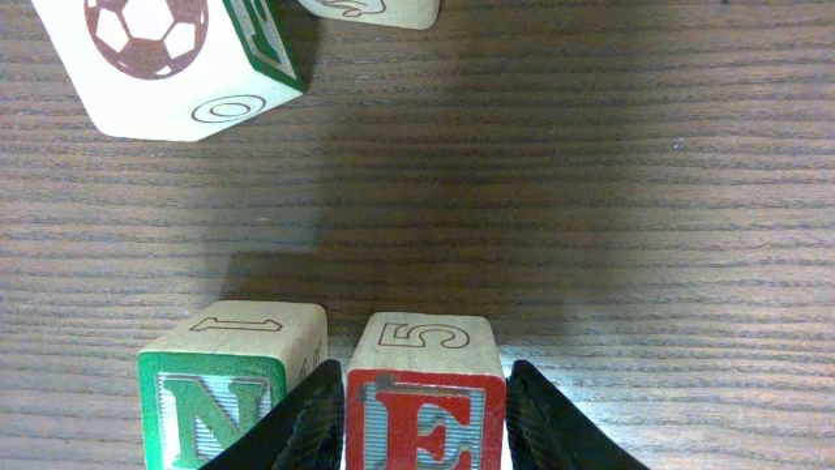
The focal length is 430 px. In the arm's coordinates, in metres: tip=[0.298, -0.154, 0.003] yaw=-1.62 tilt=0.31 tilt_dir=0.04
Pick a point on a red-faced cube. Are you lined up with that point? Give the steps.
Red-faced cube: at (424, 418)
Where the gripper would land: (416, 385)
Error right in the image ≈ 0.002 m
Error up in the image ≈ 0.003 m
Image right, in the arm's axes = (cos(yaw), sin(yaw)) = (cos(-1.62), sin(-1.62)) = (-0.049, -0.999)
Image up, in the arm's axes = (-sin(yaw), cos(yaw)) = (0.999, -0.049)
Move = error right * image right + error up * image up = 0.002 * (-0.049, -0.999) + 0.003 * (0.999, -0.049) = (0.003, -0.002) m
Goal = tip + move = (0.298, -0.154) + (0.003, -0.002) = (0.301, -0.156) m
Length of the move = sqrt(0.003^2 + (-0.002)^2) = 0.004 m
Lined up (within 0.02 m)? 0.004 < 0.02, so yes
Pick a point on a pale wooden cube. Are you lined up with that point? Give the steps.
Pale wooden cube: at (225, 366)
Where the gripper would land: (416, 385)
Error right in the image ≈ -0.036 m
Error up in the image ≈ 0.011 m
Image right, in the arm's axes = (cos(yaw), sin(yaw)) = (cos(-1.62), sin(-1.62)) = (-0.049, -0.999)
Image up, in the arm's axes = (-sin(yaw), cos(yaw)) = (0.999, -0.049)
Move = error right * image right + error up * image up = -0.036 * (-0.049, -0.999) + 0.011 * (0.999, -0.049) = (0.013, 0.035) m
Goal = tip + move = (0.298, -0.154) + (0.013, 0.035) = (0.311, -0.119) m
Length of the move = sqrt(0.013^2 + 0.035^2) = 0.037 m
Lined up (within 0.02 m)? 0.037 >= 0.02, so no
